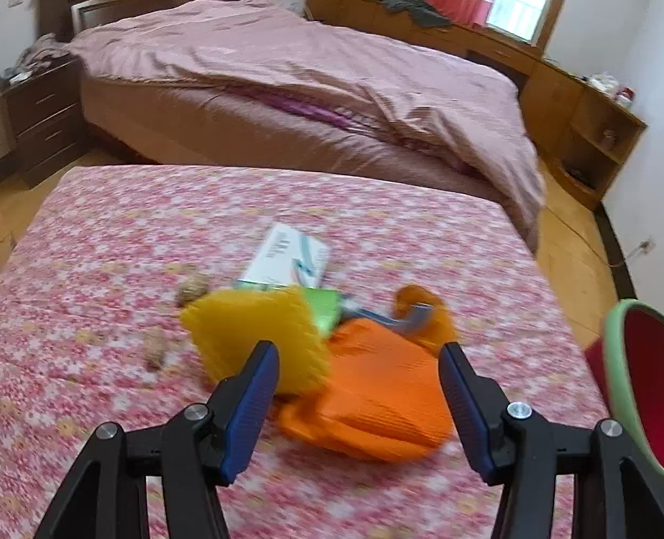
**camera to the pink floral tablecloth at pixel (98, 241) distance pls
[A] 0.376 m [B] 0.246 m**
B

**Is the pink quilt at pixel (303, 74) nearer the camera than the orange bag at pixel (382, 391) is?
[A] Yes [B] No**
B

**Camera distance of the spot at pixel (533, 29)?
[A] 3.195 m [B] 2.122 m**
B

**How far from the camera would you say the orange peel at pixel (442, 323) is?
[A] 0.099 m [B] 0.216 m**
B

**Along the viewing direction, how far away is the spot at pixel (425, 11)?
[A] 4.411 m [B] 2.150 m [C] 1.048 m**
B

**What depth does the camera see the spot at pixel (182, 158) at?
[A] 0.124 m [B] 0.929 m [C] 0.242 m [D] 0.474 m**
B

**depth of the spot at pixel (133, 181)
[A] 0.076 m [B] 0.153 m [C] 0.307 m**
C

